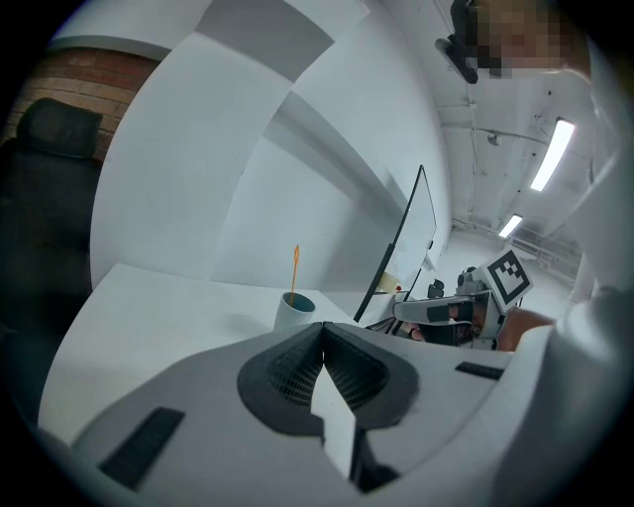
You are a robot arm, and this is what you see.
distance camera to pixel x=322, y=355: 3.9 inches
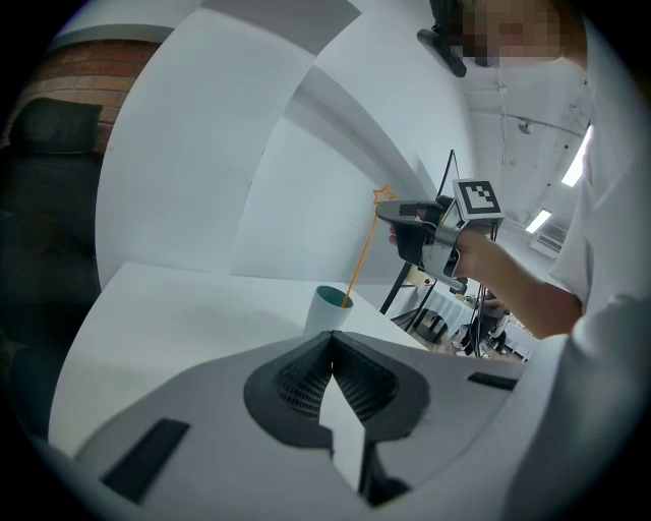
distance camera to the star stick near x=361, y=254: 40.2 inches
